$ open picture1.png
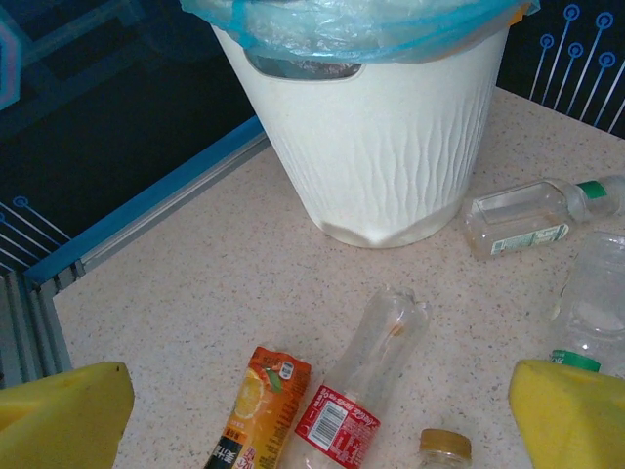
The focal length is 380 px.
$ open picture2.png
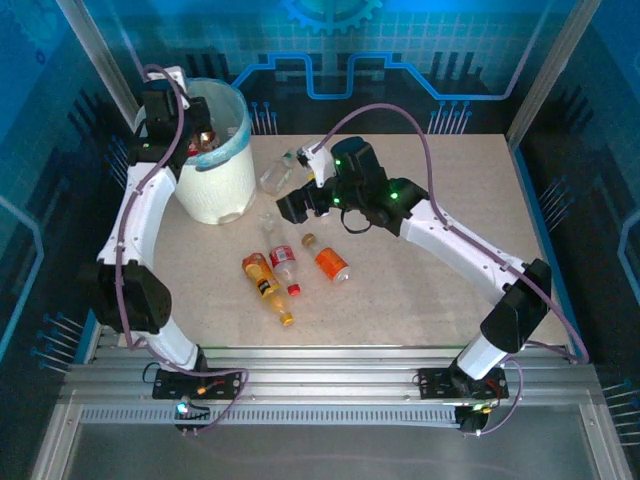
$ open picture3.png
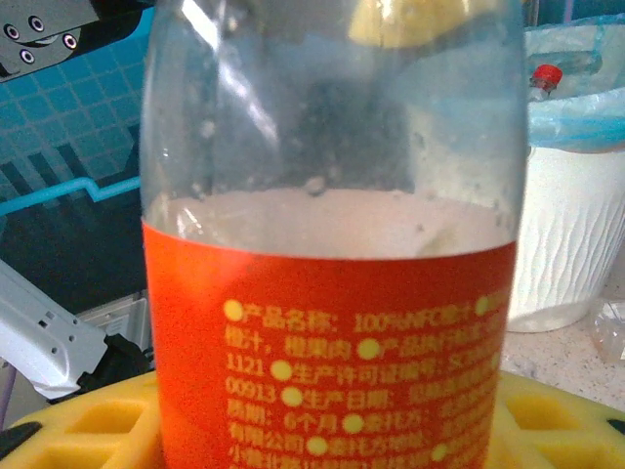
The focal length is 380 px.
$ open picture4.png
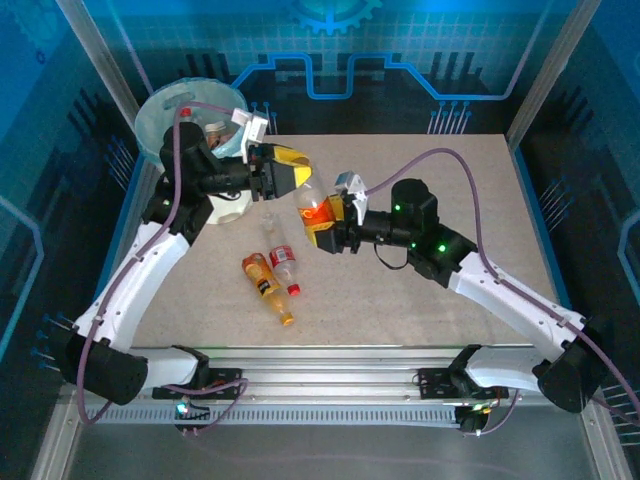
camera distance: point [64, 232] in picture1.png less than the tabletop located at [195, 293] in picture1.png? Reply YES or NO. NO
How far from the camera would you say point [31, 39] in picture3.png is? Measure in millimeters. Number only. 169
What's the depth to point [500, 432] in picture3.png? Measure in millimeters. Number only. 60
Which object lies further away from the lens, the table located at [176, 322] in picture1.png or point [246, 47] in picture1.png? table located at [176, 322] in picture1.png
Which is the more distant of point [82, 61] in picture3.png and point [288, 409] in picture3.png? point [82, 61] in picture3.png
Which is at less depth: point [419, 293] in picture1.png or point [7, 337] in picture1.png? point [419, 293] in picture1.png
